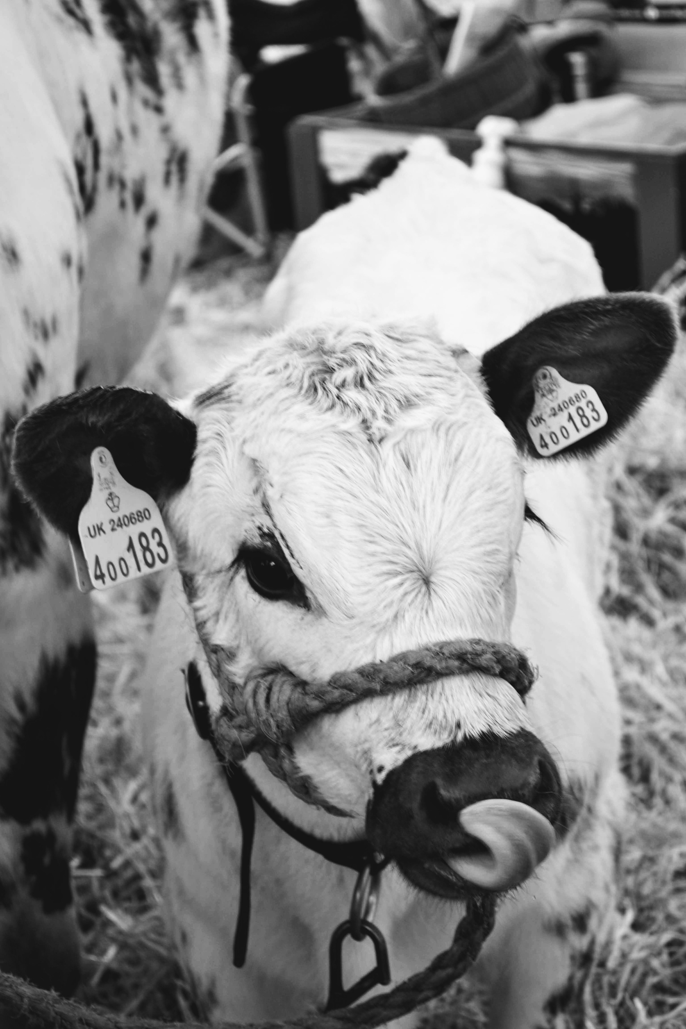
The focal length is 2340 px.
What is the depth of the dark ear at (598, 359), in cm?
145.0
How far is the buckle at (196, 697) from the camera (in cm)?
138.5
